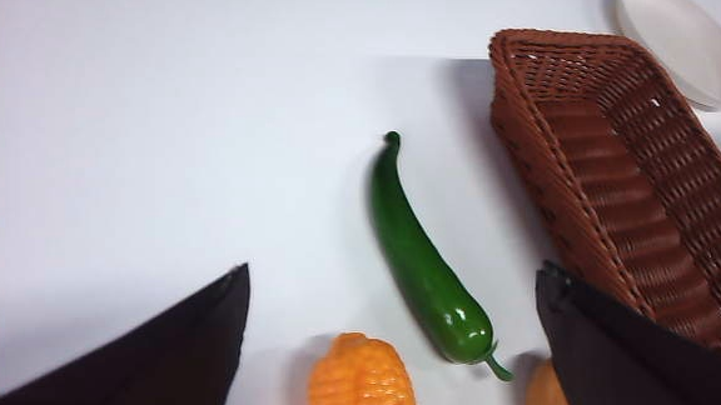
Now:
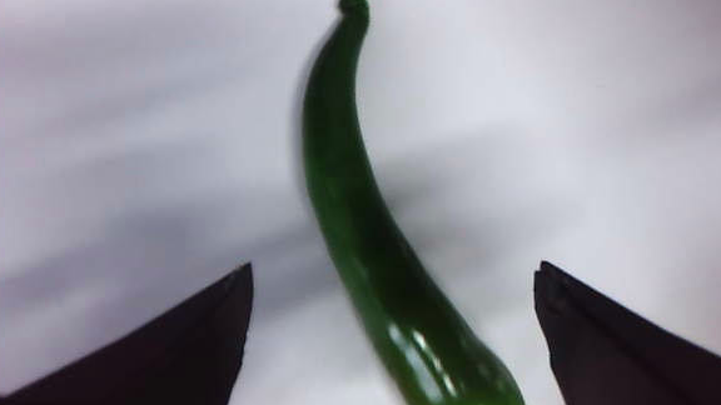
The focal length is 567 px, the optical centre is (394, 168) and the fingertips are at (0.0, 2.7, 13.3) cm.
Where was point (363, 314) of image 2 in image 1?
[403, 289]
